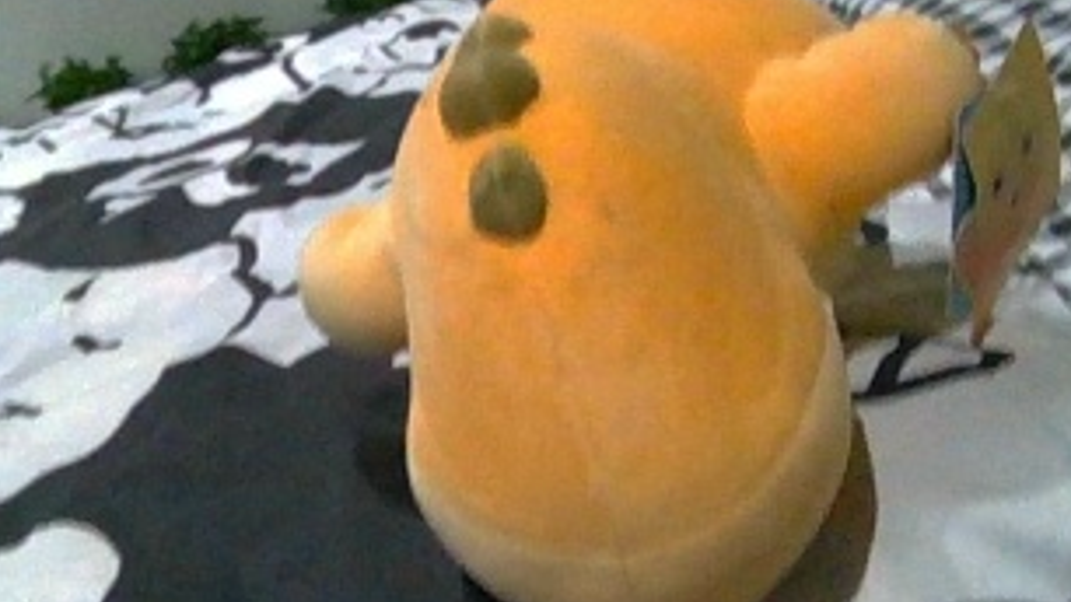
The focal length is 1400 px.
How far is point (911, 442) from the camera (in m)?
0.34
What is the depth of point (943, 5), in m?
0.61
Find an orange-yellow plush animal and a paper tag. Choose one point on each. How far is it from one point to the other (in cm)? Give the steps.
Orange-yellow plush animal: at (652, 145), depth ~ 28.4 cm
Paper tag: at (988, 218), depth ~ 35.6 cm
Offset in the image plane ~ 10.0 cm
Depth offset = 35.6 - 28.4 = 7.2 cm
Total distance = sqrt(offset in the image plane**2 + depth offset**2) = sqrt(10.0**2 + 7.2**2) = 12.3 cm
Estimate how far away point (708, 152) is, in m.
0.29
